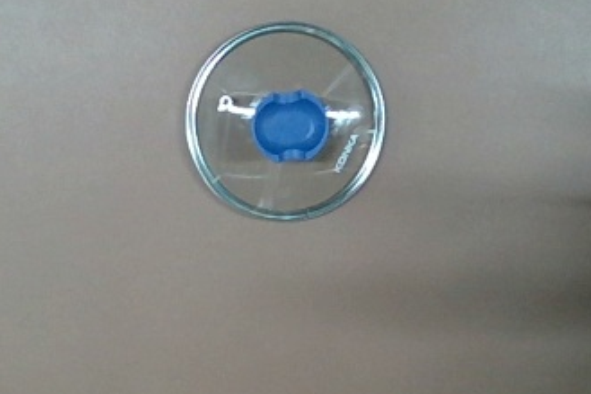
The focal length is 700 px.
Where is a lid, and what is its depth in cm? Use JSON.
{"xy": [286, 101], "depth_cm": 55.4}
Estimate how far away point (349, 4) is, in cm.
59.4
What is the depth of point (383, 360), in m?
0.656
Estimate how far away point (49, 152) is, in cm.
62.0
